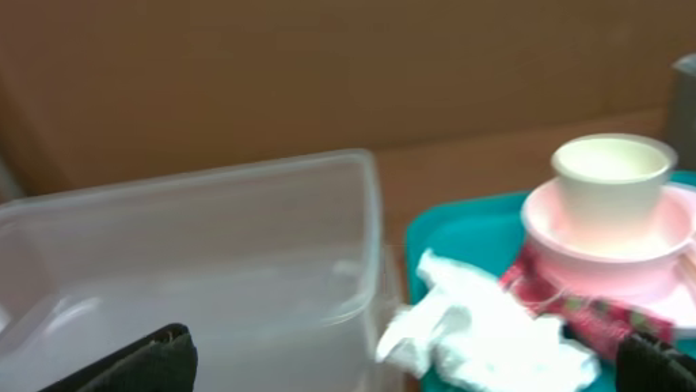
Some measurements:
> Should you shift left or right to be lined up with the white cup at (613,177)?
right
> Please tell me the depth of the white cup at (613,177) as seen from the camera. Roughly is fine.
31 cm
> how far in front of the tool tip is the crumpled white tissue at (495,344), along the approach
Roughly is fine.
13 cm
> Give the distance from the end effector fingertips to the red wrapper at (586,317). Roughly is fine.
20 cm
> In image terms, is the crumpled white tissue at (495,344) left of the end effector?
nope
